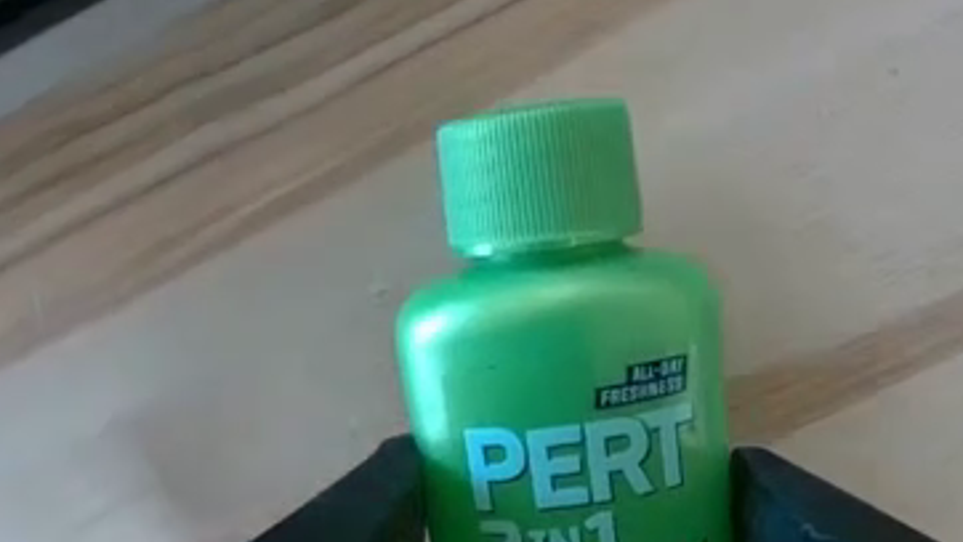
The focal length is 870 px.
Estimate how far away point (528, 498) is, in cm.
9.0
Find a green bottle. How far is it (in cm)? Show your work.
Pixel: (562, 341)
Endpoints: (427, 478), (726, 454)
Apparent size = sqrt((726 - 427)^2 + (478 - 454)^2) = 300 px
True size: about 3.3 cm
Depth = focal length * true size / apparent size = 870 * 3.3 / 300 = 9.6 cm
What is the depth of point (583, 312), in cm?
8.7
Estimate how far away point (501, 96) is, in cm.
11.1
